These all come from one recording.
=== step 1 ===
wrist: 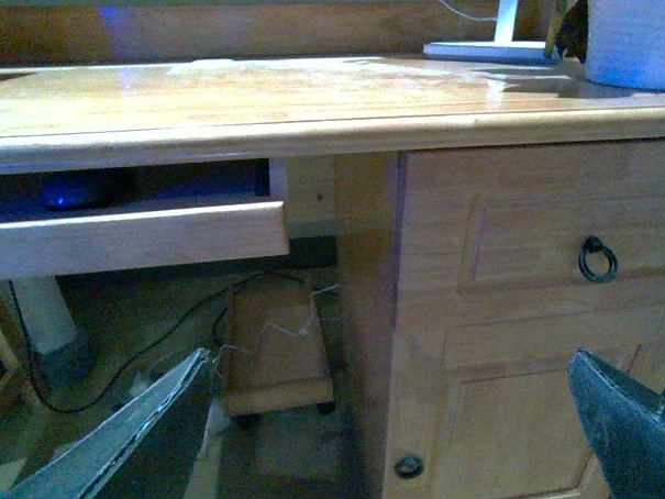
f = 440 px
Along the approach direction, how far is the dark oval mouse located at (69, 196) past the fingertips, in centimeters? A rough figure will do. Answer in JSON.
{"result_cm": 24}
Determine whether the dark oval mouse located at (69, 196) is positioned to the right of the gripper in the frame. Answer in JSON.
{"result": false}
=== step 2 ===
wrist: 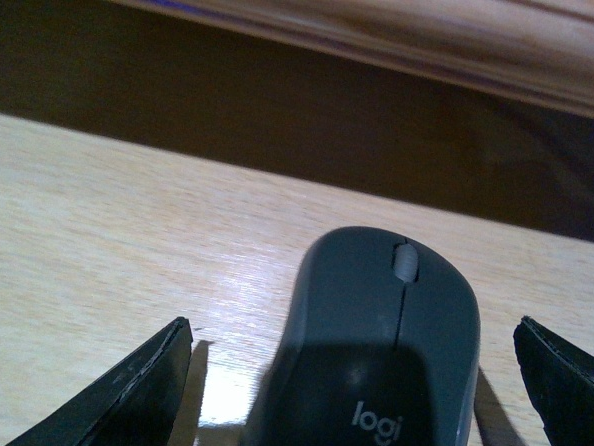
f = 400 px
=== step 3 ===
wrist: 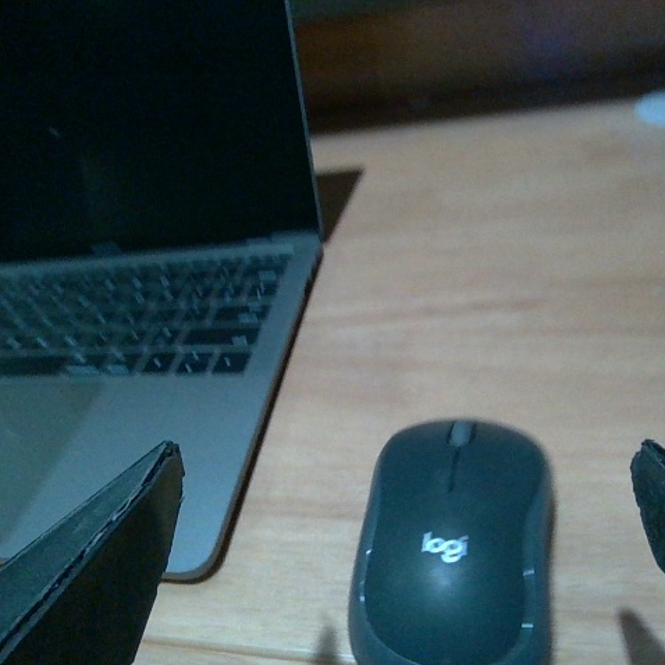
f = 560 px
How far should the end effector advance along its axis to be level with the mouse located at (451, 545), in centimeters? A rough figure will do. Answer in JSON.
{"result_cm": 3}
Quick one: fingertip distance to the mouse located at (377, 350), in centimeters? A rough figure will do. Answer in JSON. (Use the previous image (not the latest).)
{"result_cm": 1}
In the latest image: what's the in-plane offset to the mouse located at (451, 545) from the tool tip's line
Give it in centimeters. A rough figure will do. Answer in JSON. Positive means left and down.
{"left_cm": -2, "down_cm": 6}
